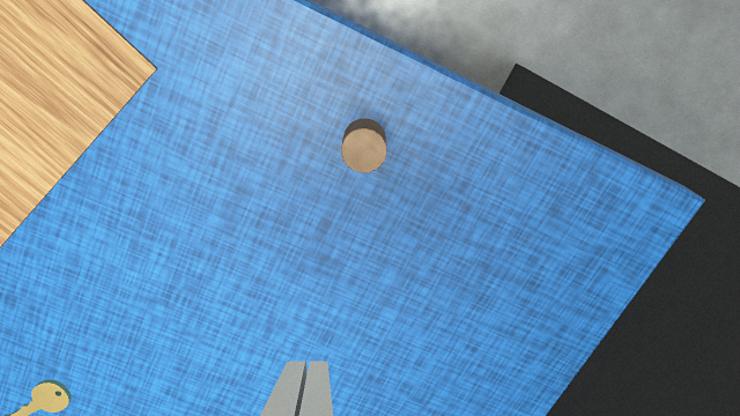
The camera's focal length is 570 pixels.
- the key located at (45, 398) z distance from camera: 35.9 cm
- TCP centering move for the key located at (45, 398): 19.0 cm left, 15.1 cm down
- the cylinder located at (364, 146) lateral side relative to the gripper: right
